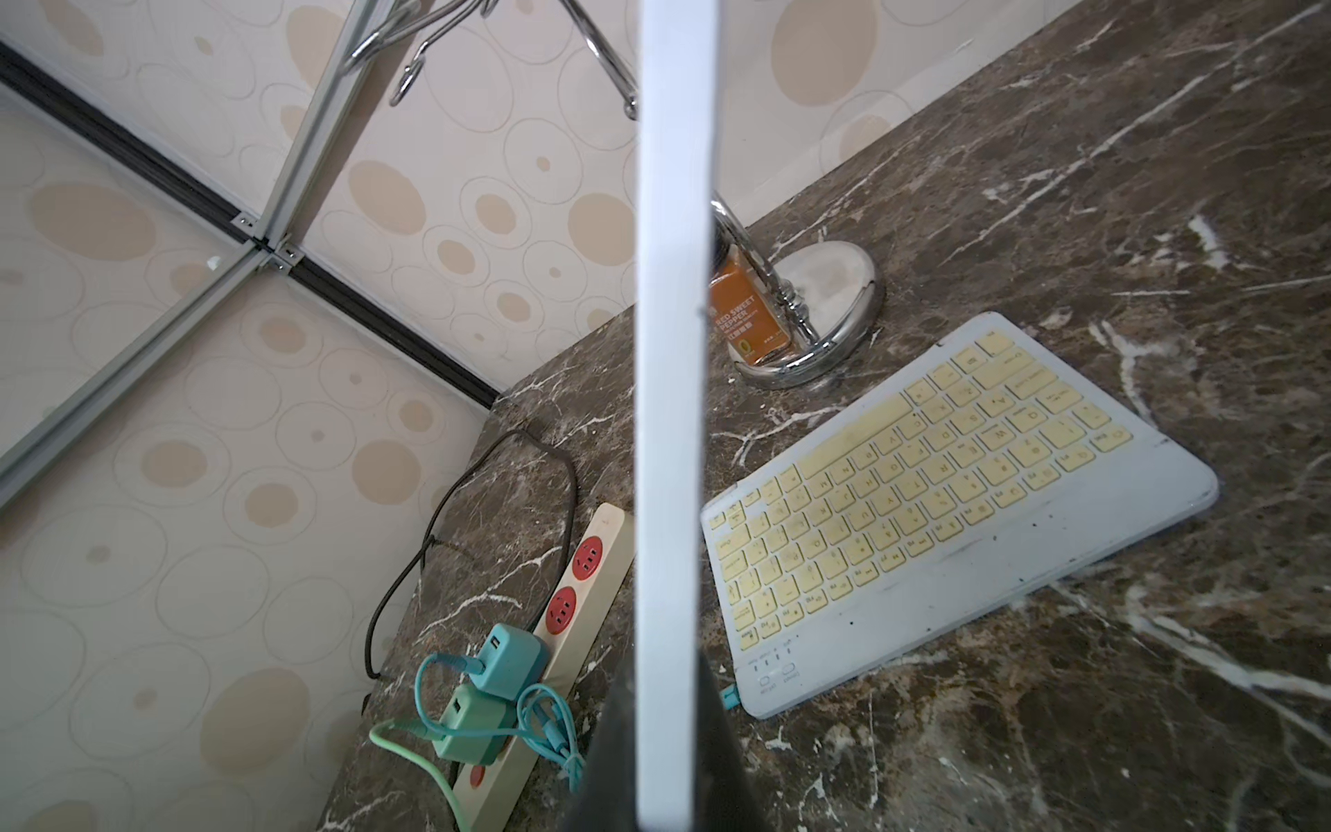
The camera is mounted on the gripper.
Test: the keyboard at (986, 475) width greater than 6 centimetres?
Yes
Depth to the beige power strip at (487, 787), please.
About 34.8 centimetres
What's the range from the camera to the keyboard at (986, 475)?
About 25.3 centimetres
